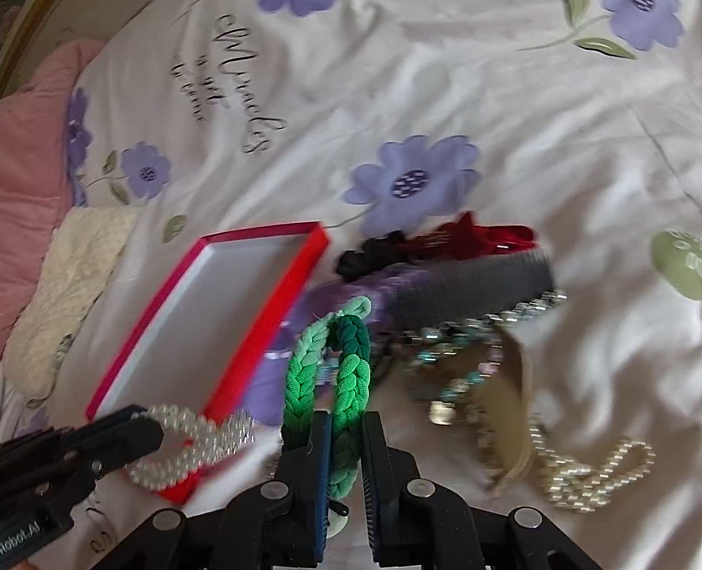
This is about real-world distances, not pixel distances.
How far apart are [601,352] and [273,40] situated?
1.744 feet

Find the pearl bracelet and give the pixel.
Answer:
(197, 442)

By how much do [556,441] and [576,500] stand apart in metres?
0.04

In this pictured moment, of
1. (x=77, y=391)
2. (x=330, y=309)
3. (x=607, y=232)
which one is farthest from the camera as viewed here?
(x=77, y=391)

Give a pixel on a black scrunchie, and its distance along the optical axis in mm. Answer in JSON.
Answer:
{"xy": [369, 259], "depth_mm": 284}

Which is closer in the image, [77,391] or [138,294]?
[77,391]

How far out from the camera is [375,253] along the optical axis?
28.5cm

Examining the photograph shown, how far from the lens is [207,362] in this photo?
313 mm

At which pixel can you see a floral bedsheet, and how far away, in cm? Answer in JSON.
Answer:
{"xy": [506, 110], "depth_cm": 36.7}

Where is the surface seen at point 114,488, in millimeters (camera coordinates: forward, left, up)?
(217, 207, -169)

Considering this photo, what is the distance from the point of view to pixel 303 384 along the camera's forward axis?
12.3 cm

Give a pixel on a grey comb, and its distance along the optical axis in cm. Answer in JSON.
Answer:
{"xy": [478, 282], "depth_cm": 22.3}

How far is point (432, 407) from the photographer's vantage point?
186 mm

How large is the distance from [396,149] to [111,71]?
0.58 m

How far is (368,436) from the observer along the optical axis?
0.10 metres

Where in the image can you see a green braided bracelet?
(334, 373)

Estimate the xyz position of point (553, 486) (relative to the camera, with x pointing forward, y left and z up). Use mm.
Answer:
(132, -102, -95)

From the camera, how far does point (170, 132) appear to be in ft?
1.80

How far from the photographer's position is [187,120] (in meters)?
0.53

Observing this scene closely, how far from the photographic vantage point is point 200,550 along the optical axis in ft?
0.18

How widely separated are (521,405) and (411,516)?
11.8 centimetres

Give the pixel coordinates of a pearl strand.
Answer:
[600, 475]

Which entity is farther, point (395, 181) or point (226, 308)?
point (395, 181)
